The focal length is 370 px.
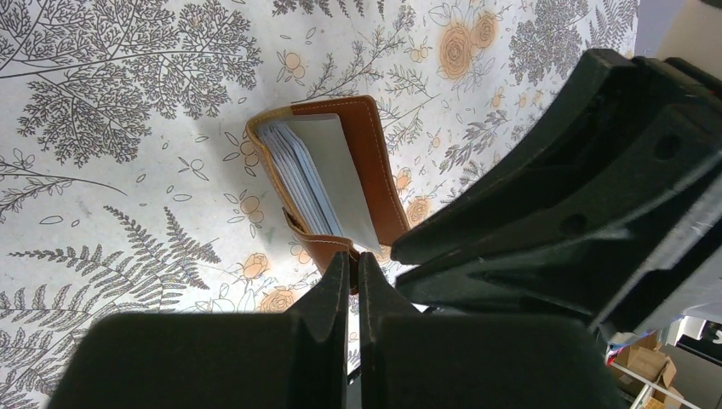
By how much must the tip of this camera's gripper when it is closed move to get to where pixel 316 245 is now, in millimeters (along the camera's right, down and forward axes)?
(-19, -2, 17)

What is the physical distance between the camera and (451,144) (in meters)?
0.338

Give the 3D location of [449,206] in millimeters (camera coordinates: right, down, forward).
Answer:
(40, -1, 168)

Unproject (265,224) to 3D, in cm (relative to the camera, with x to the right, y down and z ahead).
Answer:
(-6.6, 1.1, 24.7)

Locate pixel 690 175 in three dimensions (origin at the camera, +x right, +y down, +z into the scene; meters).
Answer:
(0.086, -0.009, 0.095)

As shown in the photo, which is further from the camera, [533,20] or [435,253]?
[533,20]

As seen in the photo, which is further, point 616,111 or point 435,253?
point 435,253

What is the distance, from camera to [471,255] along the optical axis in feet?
0.466

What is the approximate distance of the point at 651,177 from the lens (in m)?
0.103

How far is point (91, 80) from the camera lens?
0.565ft

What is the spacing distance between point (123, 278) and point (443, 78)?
0.272 metres

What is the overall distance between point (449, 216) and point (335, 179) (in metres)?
0.058

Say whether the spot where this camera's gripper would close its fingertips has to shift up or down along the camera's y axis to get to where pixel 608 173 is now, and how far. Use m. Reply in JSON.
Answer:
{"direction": "up", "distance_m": 0.030}

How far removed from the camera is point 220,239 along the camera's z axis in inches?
9.11

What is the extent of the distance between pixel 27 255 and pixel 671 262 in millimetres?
269

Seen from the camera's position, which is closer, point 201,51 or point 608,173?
point 608,173

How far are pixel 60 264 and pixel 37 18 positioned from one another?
4.52 inches

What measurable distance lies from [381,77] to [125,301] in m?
0.221

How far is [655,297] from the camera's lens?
132 millimetres

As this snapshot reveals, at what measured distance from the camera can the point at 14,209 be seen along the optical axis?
0.168 meters

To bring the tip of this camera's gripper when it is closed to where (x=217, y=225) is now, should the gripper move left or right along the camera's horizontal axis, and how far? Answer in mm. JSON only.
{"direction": "left", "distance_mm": 88}

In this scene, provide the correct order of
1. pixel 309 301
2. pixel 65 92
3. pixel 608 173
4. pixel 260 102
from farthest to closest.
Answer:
pixel 260 102 > pixel 65 92 > pixel 608 173 > pixel 309 301

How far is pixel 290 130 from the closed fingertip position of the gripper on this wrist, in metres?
0.085

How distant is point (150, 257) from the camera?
0.209 metres

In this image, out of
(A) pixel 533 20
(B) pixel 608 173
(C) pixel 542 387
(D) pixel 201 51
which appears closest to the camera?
(C) pixel 542 387

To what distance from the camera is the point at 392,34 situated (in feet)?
0.874

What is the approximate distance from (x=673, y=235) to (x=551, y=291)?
0.152ft
